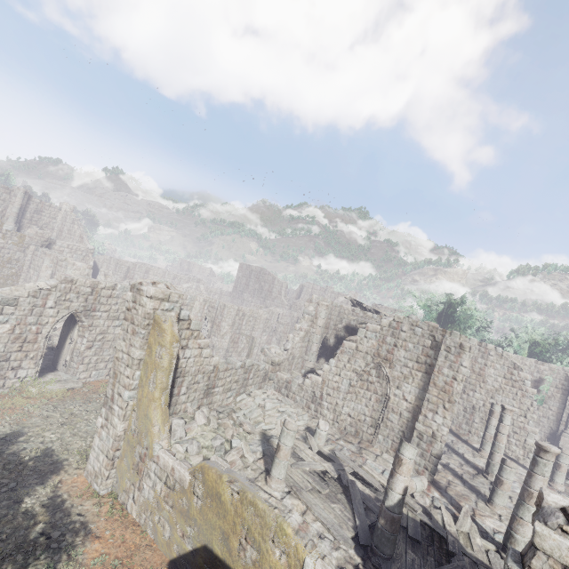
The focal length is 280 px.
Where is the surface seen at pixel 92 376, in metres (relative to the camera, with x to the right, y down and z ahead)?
(-12.17, 5.85, 18.08)

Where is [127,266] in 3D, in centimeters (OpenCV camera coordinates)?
(-2263, -263, 4103)

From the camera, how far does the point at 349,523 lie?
351 inches

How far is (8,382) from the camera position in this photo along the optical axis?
1452cm

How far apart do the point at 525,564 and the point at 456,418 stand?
64.5ft

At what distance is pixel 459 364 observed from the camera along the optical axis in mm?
13297

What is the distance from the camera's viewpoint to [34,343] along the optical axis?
15.1 metres

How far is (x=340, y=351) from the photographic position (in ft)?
53.9

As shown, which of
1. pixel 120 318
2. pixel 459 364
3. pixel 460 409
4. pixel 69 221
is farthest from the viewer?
pixel 69 221

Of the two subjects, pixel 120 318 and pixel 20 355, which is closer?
pixel 20 355

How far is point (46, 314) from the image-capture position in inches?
601

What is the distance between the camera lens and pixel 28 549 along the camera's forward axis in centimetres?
750

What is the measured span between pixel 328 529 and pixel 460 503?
712 cm

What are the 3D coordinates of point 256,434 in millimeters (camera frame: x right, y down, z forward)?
(-1285, 6874, 13055)

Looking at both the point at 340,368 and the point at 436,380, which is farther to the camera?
the point at 340,368

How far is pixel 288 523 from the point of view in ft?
21.6

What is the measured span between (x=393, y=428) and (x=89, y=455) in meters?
13.3

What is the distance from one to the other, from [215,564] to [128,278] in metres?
41.3

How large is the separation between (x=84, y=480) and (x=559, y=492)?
23.6 m

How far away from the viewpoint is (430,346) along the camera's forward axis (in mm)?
14312

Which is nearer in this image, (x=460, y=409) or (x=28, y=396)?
(x=28, y=396)

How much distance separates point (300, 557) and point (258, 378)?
37.0 ft

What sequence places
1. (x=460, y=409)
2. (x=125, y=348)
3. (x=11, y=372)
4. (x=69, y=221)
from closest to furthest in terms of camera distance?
(x=125, y=348), (x=11, y=372), (x=460, y=409), (x=69, y=221)
